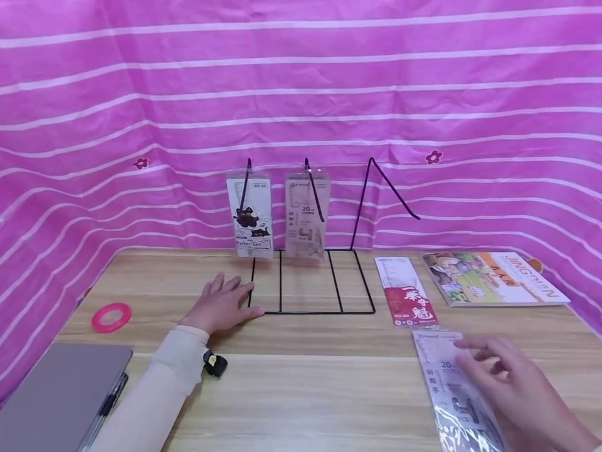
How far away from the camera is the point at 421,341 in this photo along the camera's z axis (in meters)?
0.544

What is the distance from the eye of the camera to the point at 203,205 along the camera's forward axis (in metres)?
0.641

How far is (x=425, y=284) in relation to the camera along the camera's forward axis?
2.159 feet

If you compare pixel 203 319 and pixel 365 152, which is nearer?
pixel 203 319

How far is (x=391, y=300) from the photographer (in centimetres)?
62.7

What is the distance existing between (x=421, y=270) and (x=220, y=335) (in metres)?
0.469

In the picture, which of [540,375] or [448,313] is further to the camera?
[448,313]

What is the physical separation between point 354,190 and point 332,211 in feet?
0.248

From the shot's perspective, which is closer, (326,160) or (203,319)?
(203,319)

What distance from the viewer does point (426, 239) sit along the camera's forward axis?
764mm

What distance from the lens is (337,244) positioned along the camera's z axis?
749 millimetres

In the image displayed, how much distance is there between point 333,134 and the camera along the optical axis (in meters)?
0.560

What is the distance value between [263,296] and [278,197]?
23.8 centimetres

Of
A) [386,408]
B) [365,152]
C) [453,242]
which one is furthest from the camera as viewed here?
[453,242]

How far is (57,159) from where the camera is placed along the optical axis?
17.33 inches

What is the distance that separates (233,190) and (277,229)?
0.584 ft

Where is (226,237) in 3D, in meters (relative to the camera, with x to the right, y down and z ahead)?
(-0.180, 0.031, 0.693)

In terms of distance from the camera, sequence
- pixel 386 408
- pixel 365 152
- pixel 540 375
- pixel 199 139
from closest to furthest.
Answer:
1. pixel 540 375
2. pixel 386 408
3. pixel 199 139
4. pixel 365 152

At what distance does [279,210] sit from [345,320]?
28.8 cm

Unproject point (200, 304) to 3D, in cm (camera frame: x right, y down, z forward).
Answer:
(-18.2, 15.6, 51.4)

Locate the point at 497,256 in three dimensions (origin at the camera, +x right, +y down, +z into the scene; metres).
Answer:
(0.472, 0.082, 0.747)

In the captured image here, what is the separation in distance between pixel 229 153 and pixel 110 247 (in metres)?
0.404

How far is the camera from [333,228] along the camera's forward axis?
722 millimetres
